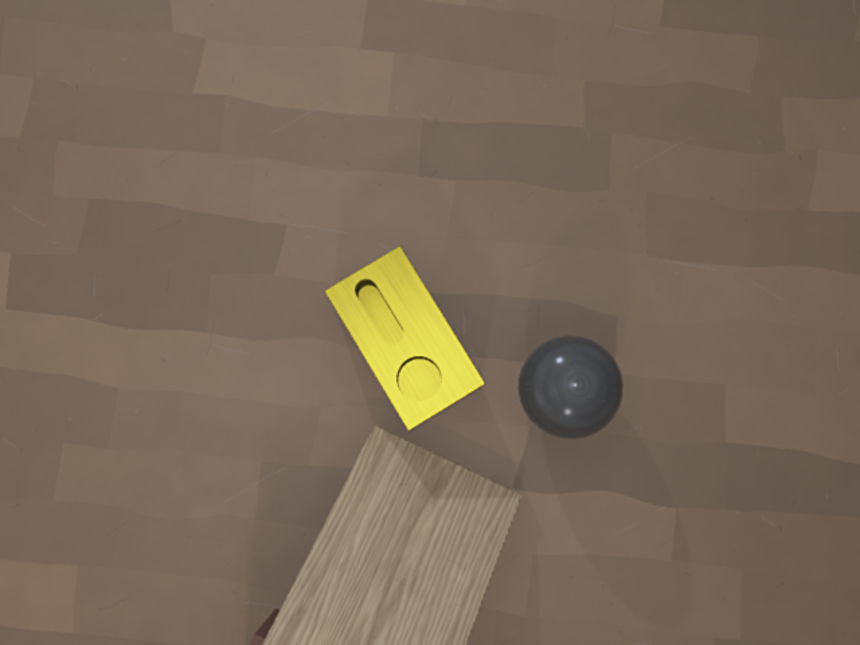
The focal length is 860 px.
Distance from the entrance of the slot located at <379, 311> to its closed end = 0.9 inches
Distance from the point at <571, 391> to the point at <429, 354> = 3.1 inches
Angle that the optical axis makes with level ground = 83 deg
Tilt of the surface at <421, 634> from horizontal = 28 deg
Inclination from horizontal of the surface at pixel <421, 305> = 0 deg
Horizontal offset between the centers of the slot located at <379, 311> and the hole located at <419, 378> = 1.6 inches
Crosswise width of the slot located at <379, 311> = 0.5 inches
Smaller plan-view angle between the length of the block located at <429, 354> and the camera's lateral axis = 59 deg
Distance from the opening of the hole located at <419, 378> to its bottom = 1.0 inches
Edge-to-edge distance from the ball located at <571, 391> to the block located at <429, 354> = 0.7 inches
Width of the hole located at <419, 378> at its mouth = 1.0 inches
